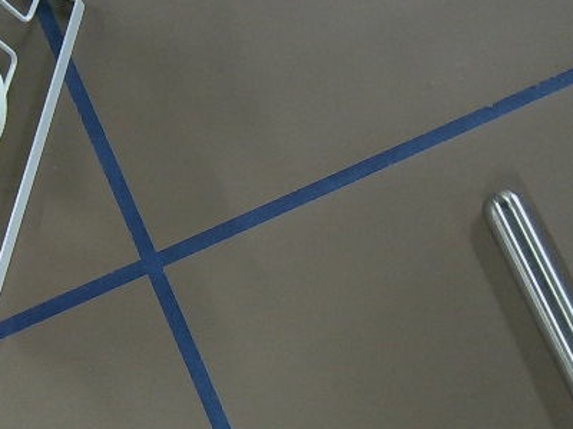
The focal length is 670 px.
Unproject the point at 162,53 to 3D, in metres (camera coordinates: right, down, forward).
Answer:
(-0.078, -0.102, 0.422)

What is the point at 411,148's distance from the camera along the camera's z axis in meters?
0.419

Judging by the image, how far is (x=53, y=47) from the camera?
1.378 feet

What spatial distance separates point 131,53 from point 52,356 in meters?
0.193

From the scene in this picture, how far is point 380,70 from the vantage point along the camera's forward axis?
42.5 centimetres

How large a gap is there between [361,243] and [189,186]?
11.1cm

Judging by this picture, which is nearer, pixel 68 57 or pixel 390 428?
pixel 390 428

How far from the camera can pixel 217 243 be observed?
406 millimetres

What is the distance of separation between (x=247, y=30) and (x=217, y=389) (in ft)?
0.736

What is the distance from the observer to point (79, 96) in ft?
1.367

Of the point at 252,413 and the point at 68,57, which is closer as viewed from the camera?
the point at 252,413

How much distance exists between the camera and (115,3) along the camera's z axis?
1.399 feet

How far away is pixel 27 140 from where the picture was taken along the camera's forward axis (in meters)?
0.411

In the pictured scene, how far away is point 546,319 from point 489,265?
0.045m

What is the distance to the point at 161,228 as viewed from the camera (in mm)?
407

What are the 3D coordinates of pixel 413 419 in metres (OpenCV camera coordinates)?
(0.075, 0.122, 0.393)

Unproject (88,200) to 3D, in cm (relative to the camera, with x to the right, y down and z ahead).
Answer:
(-12.1, -0.8, 40.8)

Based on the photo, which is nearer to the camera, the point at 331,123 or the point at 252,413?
the point at 252,413

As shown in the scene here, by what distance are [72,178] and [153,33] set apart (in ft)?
0.345

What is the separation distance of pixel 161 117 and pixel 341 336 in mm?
175

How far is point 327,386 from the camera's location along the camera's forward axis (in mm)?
395
